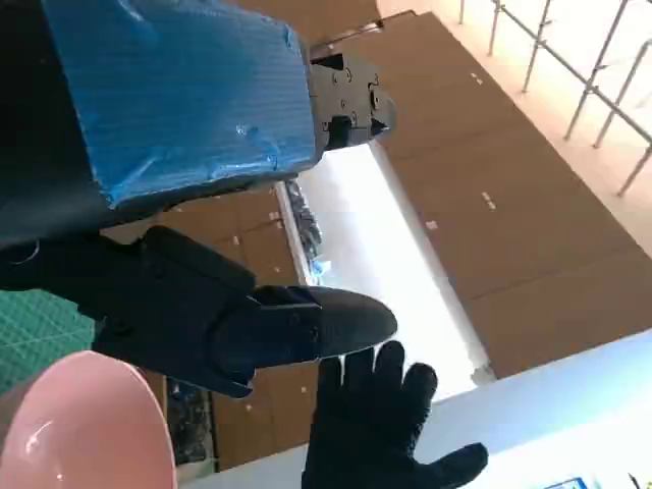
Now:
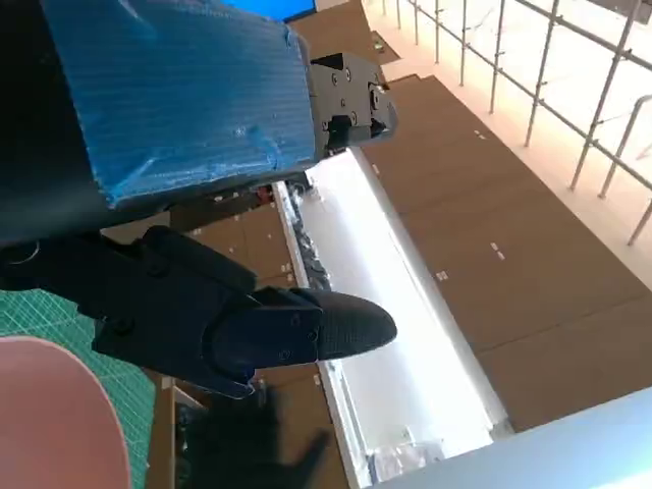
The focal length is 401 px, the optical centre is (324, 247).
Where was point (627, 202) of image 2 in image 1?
[621, 152]
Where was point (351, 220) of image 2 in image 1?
[342, 168]
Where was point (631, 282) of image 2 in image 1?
[618, 234]
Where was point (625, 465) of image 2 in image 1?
[599, 408]
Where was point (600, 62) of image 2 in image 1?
out of view
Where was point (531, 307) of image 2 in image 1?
[519, 257]
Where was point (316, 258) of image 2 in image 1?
[305, 205]
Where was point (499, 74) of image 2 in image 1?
[501, 12]
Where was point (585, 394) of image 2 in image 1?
[565, 342]
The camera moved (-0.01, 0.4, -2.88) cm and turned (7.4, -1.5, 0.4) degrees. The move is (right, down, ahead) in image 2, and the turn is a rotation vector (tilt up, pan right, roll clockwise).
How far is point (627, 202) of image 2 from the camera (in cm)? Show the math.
Same point in image 1: (621, 152)
Lens distortion: small
With the camera's turn undone = (621, 152) rotated by (-7.4, 1.5, -0.4) degrees = (630, 202)
Shift in x = 630 - 627 = 3 px, too small to triangulate
Depth ≈ 252.2 cm
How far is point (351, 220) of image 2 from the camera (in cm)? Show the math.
Same point in image 1: (342, 168)
Lens distortion: small
With the camera's turn undone = (342, 168) rotated by (-7.4, 1.5, -0.4) degrees = (352, 221)
Shift in x = 352 - 351 = 1 px, too small to triangulate
Depth ≈ 284.1 cm
